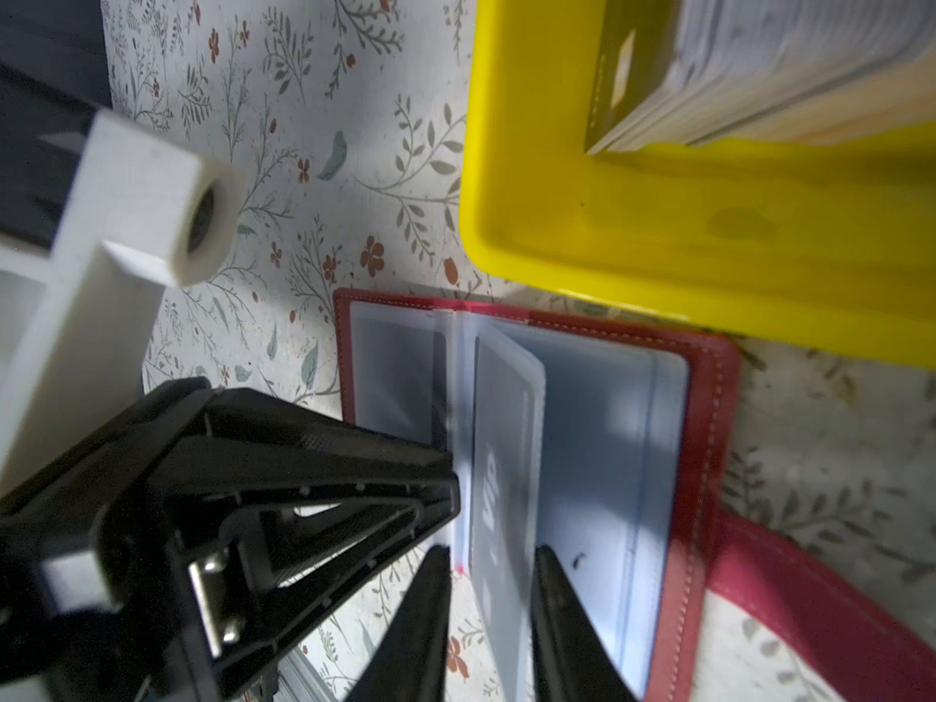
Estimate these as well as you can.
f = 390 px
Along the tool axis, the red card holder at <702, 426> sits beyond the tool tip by 1.5 cm.
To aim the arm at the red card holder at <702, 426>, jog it 5.0 cm right and 2.9 cm up.
